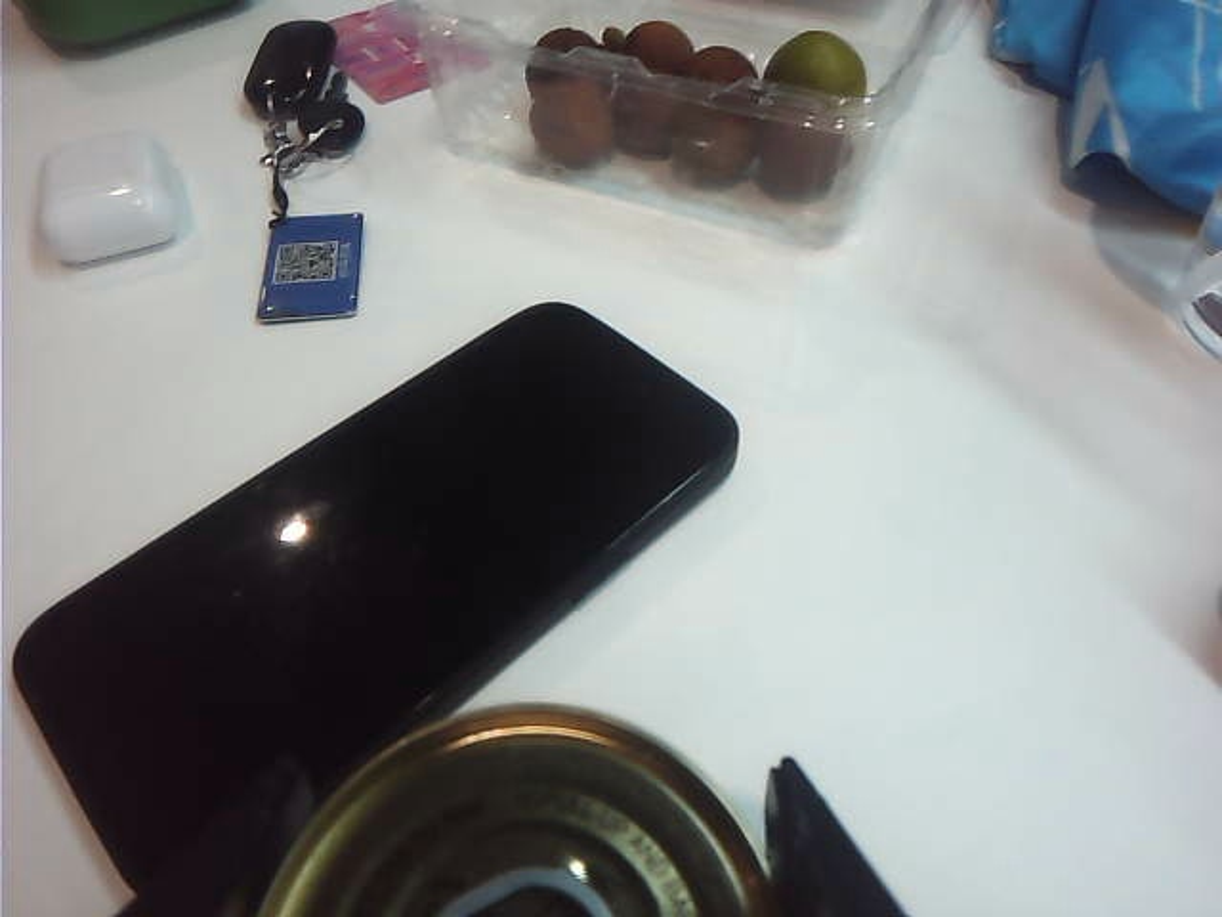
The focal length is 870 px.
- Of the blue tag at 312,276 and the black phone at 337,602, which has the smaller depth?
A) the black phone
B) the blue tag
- A) the black phone
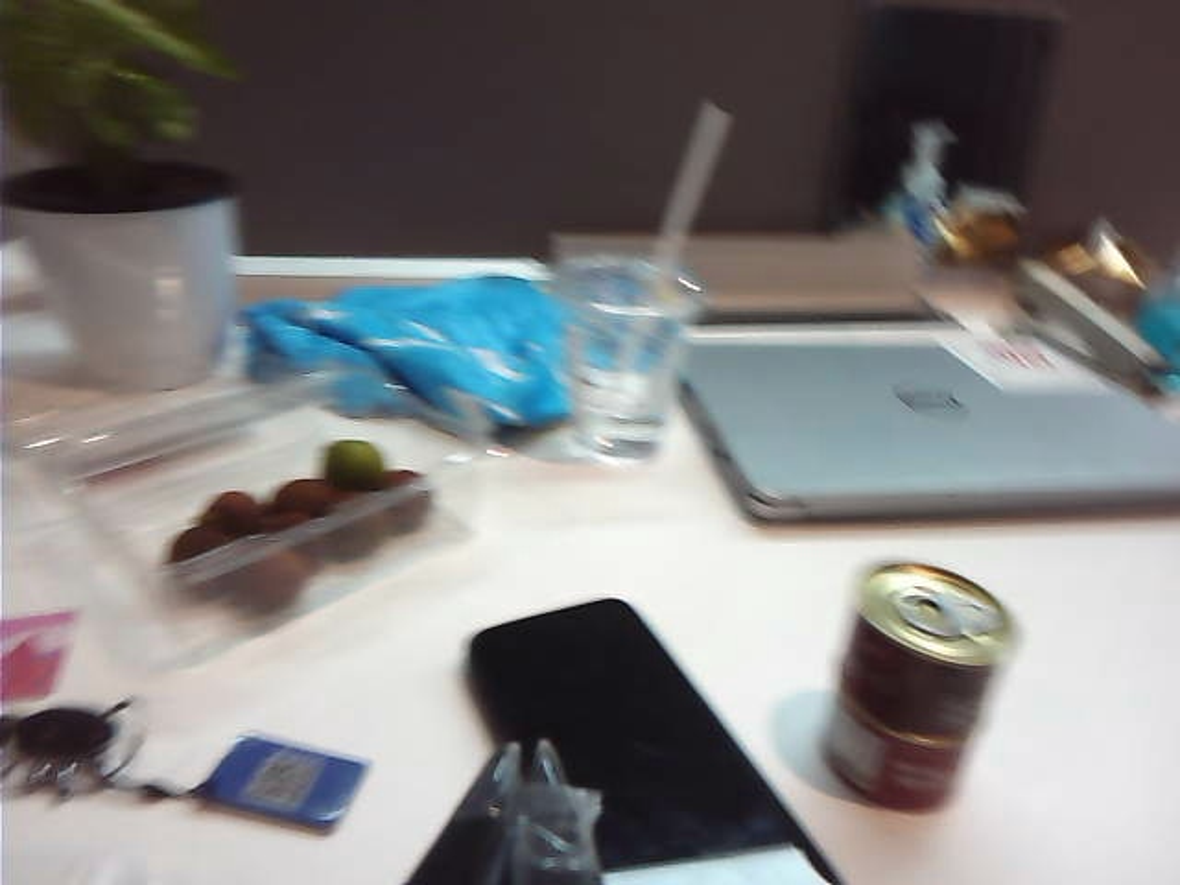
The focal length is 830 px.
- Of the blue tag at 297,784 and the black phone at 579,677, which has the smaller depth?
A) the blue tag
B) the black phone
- A) the blue tag
